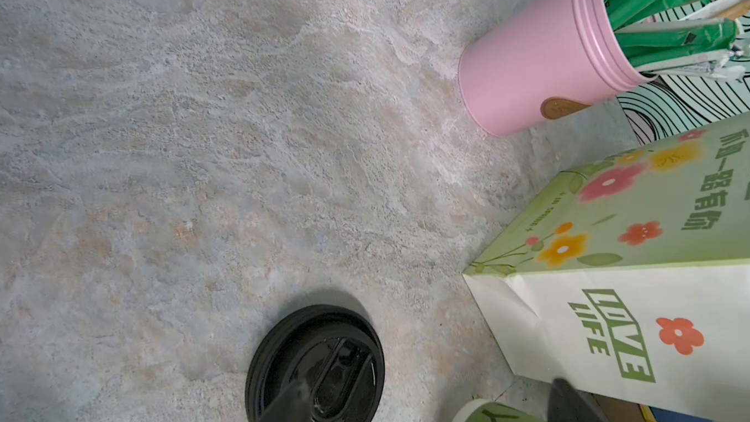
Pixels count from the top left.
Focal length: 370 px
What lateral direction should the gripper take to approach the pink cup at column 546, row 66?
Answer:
right
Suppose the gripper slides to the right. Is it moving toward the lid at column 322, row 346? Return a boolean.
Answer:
False
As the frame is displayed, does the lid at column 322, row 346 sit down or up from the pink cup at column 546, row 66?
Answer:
down
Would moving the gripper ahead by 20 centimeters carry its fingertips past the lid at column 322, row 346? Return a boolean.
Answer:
True
